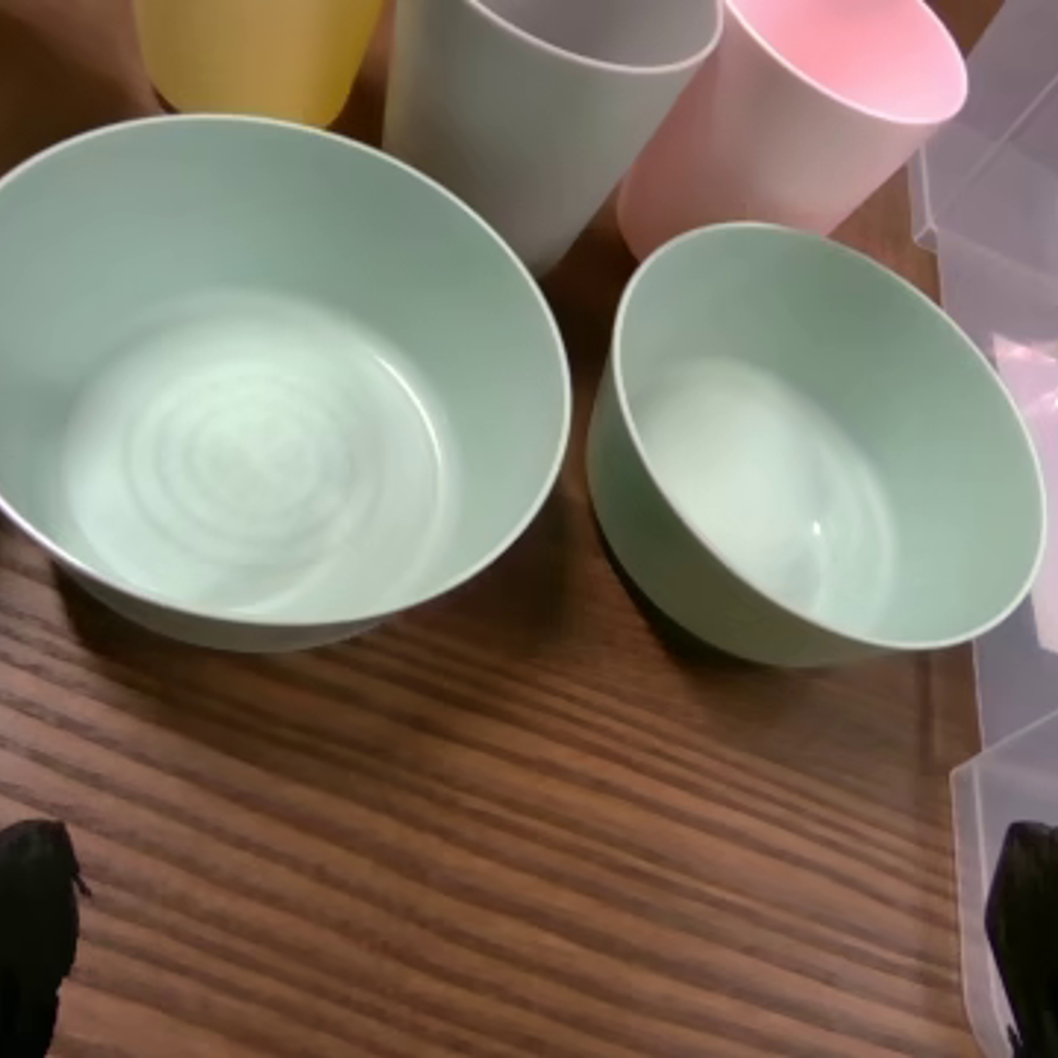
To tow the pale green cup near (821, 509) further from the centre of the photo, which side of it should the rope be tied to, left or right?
right
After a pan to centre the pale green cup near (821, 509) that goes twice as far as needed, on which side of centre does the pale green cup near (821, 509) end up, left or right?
left
